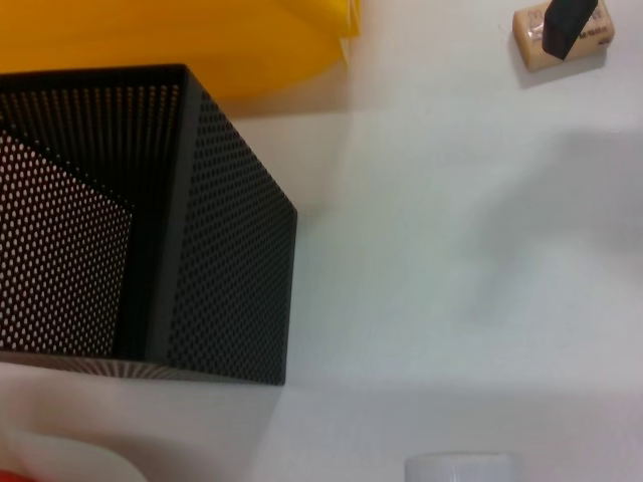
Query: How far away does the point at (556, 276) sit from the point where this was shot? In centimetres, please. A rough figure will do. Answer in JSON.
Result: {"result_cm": 22}
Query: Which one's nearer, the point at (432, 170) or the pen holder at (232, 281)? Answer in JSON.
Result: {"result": "pen holder at (232, 281)"}
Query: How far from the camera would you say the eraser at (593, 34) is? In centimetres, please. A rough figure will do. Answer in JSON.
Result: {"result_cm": 23}
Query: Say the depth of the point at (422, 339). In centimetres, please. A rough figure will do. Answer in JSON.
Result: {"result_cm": 23}
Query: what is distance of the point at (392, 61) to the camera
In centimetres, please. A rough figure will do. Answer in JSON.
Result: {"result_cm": 26}
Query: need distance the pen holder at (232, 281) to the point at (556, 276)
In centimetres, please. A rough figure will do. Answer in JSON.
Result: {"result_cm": 12}
